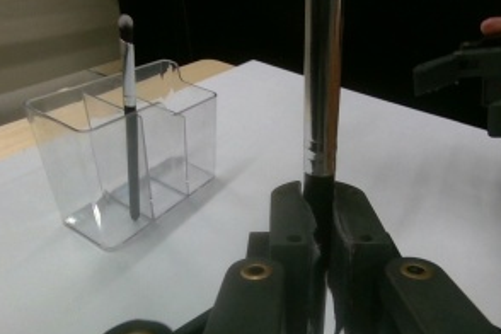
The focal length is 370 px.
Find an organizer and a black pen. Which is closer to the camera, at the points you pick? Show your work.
Organizer: pixel (115, 154), depth ~ 23.6 cm
Black pen: pixel (125, 21), depth ~ 20.5 cm
Compare the depths: 20.5 < 23.6
Closer: black pen
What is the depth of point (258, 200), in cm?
33.9
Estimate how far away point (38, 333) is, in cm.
21.6
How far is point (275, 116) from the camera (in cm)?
48.0
